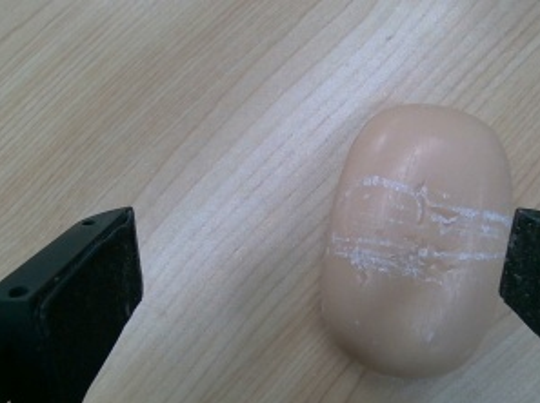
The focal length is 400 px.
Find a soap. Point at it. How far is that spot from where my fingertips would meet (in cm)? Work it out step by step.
Where the fingertips would meet: at (313, 244), depth: about 11.4 cm
Soap: at (417, 240), depth: about 12.2 cm
Forward = object depth - fingertip depth = 12.2 - 11.4 = 0.8 cm
Right of the fingertips: about 3.3 cm
Down from the fingertips: about -0.1 cm
Total distance = sqrt(forward^2 + right^2 + down^2) = sqrt(0.8^2 + 3.3^2 + (-0.1)^2) = 3.4 cm
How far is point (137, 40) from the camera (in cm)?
16.9
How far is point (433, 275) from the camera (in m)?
0.120
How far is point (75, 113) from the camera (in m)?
0.168
